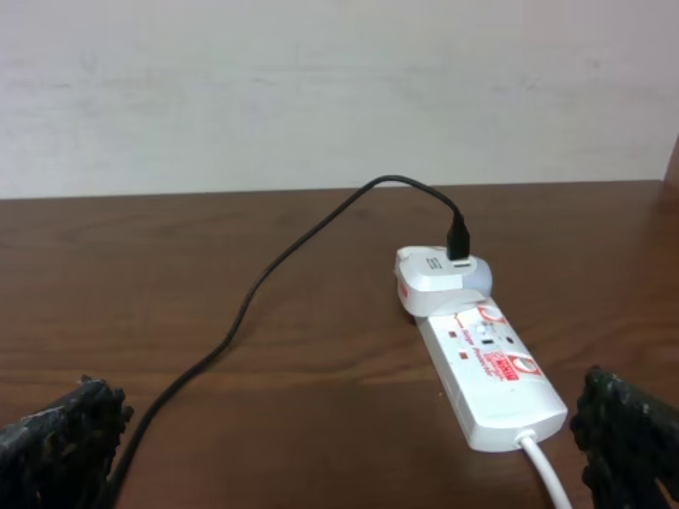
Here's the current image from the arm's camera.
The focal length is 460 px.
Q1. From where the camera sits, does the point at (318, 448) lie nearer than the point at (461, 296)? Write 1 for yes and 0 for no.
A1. 1

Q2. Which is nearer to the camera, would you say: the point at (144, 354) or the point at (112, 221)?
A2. The point at (144, 354).

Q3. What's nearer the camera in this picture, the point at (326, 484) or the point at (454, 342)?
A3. Should be the point at (326, 484).

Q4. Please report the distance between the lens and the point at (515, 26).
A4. Somewhere near 55.5 centimeters.

